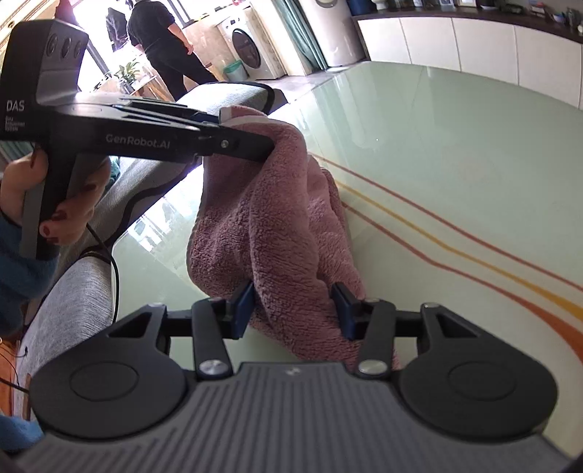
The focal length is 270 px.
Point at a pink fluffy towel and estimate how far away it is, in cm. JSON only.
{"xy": [272, 224], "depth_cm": 13.2}
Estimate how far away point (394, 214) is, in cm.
22.5
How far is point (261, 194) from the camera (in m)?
0.140
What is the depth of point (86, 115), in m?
0.097
